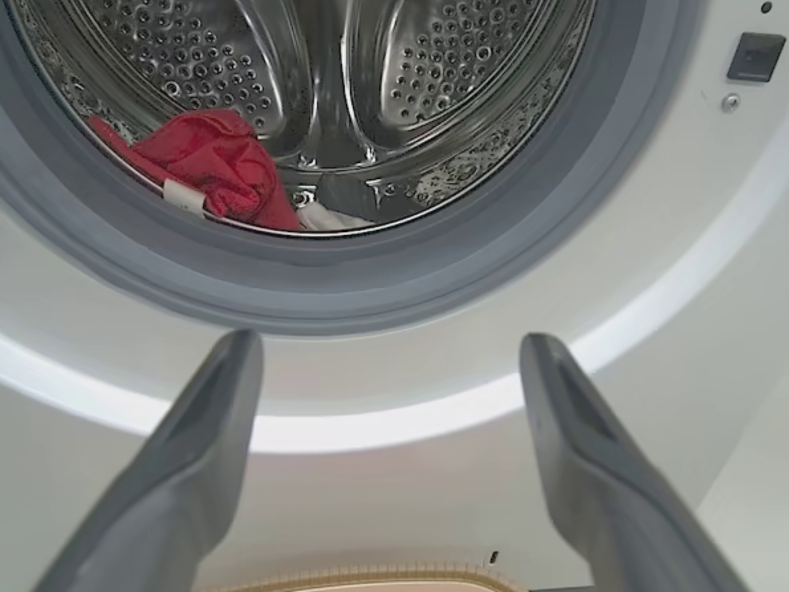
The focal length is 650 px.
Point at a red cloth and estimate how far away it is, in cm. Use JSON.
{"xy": [206, 151], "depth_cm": 37.5}
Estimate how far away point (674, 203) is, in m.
0.326
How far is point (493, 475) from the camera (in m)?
0.416
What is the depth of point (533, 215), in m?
0.322
